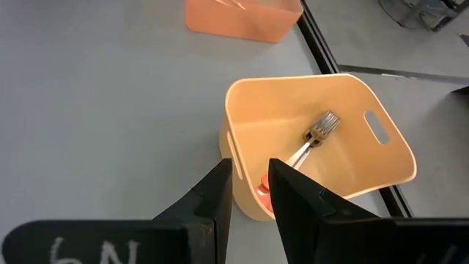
Question: Robot, how far are your fingertips from the orange-handled fork at x=311, y=143?
1) 0.697 meters
2) 0.229 meters
3) 0.481 meters
4) 0.332 meters
Answer: 2) 0.229 meters

Question: Which way is the yellow-orange bin at x=381, y=158 from the fingertips, left or right, and how far?
1) right by 0.169 meters
2) left by 0.169 meters
Answer: 1) right by 0.169 meters

Question: The yellow-orange bin at x=381, y=158 — how far ahead of the fingertips along the approach axis?
1) 0.162 meters
2) 0.074 meters
3) 0.034 meters
Answer: 1) 0.162 meters

